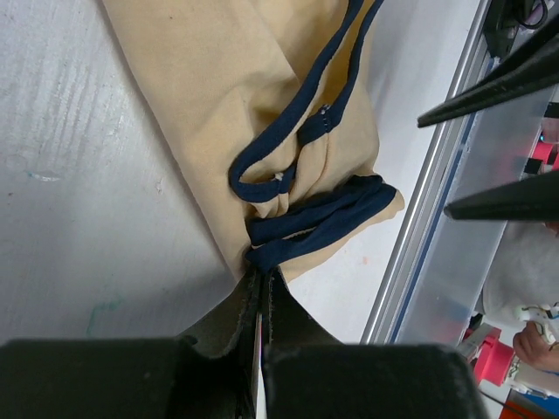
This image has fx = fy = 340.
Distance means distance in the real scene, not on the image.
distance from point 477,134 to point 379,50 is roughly 22.7cm
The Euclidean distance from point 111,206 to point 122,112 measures 2.7cm.
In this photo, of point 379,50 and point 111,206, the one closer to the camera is point 111,206.
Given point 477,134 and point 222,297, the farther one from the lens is point 477,134.
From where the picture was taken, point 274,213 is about 13.0cm away.
